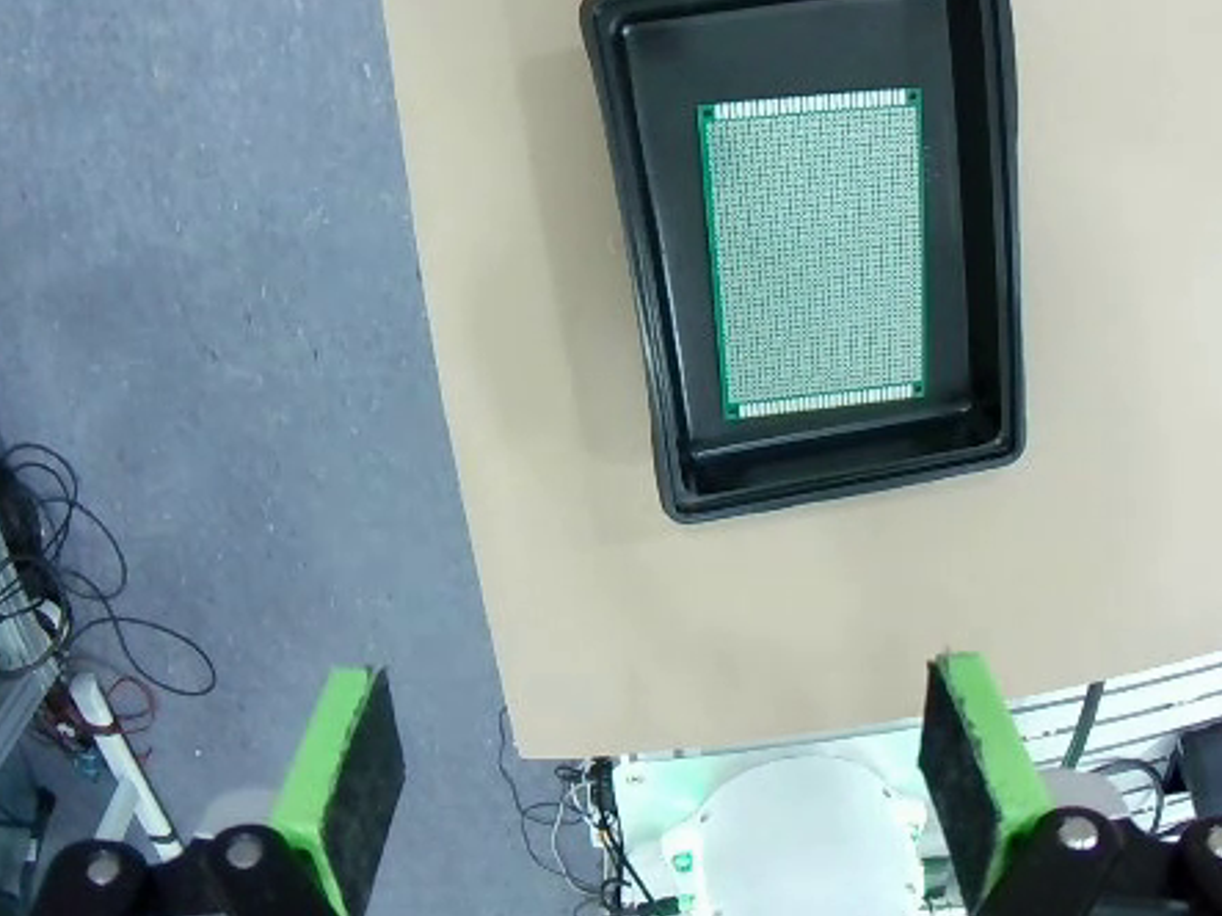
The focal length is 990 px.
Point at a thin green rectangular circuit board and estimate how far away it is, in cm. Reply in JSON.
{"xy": [817, 255], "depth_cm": 35.6}
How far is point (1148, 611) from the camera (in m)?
0.434
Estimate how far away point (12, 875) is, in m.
1.456
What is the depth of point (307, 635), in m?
1.453
